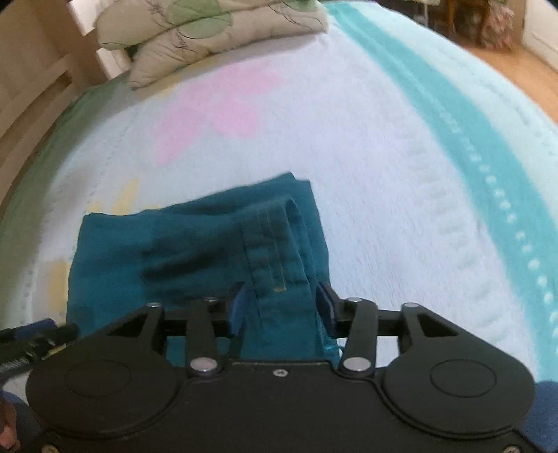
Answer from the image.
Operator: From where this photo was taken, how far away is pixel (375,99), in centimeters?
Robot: 32.7 cm
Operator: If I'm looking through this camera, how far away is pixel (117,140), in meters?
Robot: 0.454 m
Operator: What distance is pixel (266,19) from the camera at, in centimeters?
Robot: 42.6 cm
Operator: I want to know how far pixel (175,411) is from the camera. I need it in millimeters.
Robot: 42 mm
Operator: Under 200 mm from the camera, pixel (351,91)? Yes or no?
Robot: no
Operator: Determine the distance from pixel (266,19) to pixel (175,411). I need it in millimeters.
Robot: 637 mm
